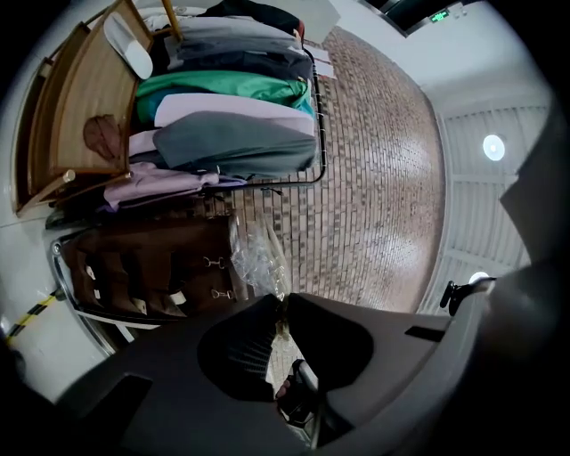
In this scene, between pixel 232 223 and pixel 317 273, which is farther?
pixel 317 273

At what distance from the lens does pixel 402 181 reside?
1.222m

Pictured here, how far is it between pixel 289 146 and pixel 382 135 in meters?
1.348

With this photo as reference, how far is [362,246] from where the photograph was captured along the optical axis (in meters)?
1.154

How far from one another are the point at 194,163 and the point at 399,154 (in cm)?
193.8

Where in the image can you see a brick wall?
(373, 178)

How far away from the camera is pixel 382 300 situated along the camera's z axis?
1.533m

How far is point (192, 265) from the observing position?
31.9cm

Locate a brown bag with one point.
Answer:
(151, 266)

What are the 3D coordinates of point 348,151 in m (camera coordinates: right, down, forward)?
(0.536, -0.606, 0.945)

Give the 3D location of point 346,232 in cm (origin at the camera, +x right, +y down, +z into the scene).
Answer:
(53.9, 4.9, 106.3)

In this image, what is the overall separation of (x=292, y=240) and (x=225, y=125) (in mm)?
768

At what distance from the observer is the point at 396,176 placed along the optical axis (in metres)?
1.179

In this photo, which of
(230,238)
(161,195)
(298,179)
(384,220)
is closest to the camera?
(230,238)

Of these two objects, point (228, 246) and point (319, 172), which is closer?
point (228, 246)

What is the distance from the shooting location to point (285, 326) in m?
0.100

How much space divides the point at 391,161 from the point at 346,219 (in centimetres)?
90.4

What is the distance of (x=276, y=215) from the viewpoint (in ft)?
2.844

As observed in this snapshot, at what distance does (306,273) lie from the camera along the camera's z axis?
1020 millimetres
